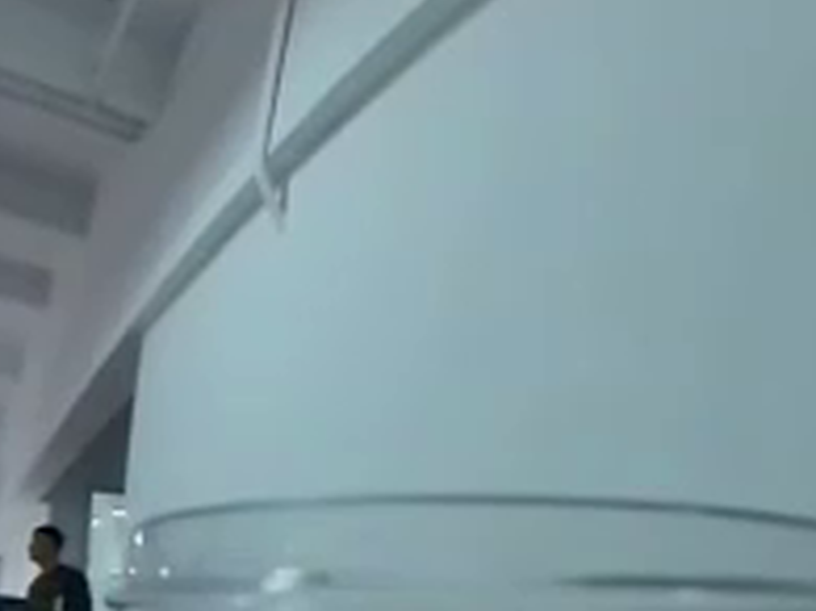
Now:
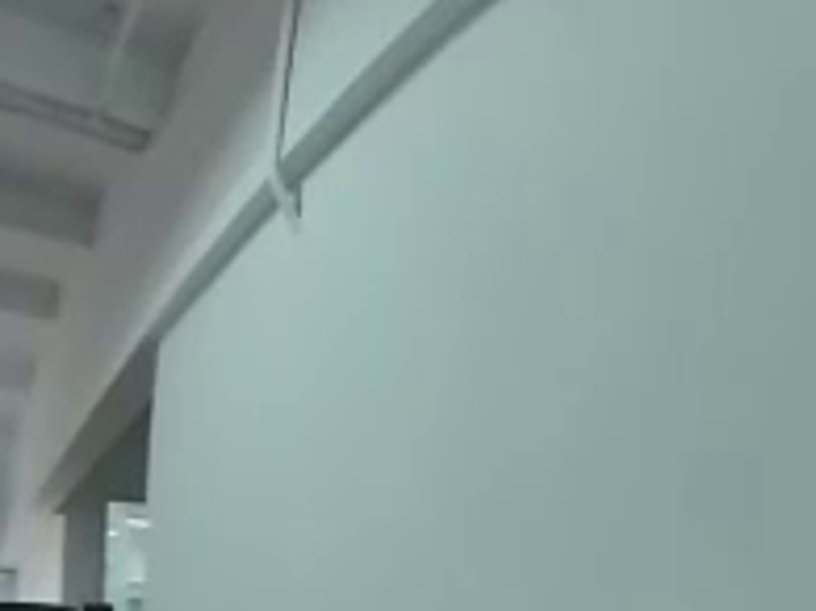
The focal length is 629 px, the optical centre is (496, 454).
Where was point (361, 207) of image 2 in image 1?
[346, 204]
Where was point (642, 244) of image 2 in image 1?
[623, 252]
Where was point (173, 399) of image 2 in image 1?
[155, 392]
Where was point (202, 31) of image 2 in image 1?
[201, 22]
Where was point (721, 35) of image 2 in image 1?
[714, 38]
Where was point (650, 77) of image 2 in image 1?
[639, 79]
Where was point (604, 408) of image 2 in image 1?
[578, 419]
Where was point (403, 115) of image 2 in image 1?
[391, 112]
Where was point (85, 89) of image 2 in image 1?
[81, 77]
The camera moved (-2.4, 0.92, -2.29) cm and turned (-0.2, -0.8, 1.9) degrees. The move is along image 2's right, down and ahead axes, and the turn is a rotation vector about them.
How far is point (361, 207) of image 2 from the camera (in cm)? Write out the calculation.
Same point in image 1: (346, 204)
Lens distortion: too large to triangulate
Depth by eye ≈ 113.8 cm
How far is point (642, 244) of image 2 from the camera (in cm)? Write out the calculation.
Same point in image 1: (623, 252)
Lens distortion: too large to triangulate
Depth by eye ≈ 68.5 cm
